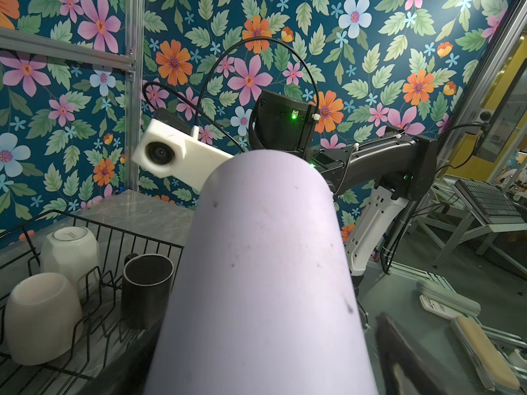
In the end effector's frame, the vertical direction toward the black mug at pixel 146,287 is down.
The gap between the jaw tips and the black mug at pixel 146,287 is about 36 centimeters.
